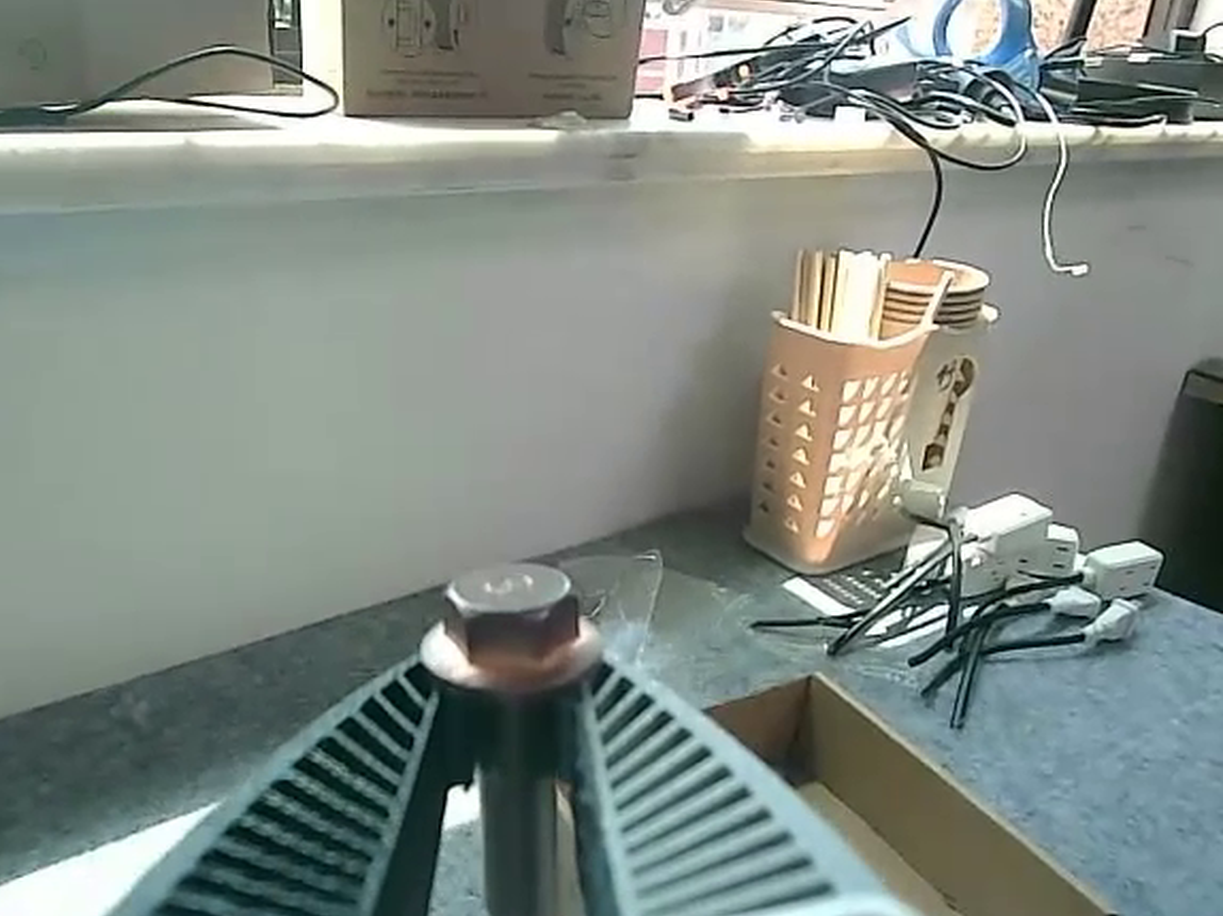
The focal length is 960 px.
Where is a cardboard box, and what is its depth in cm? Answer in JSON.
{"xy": [397, 54], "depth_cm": 50.0}
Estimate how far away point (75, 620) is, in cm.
47.8
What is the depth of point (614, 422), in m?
0.64
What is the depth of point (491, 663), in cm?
11.4
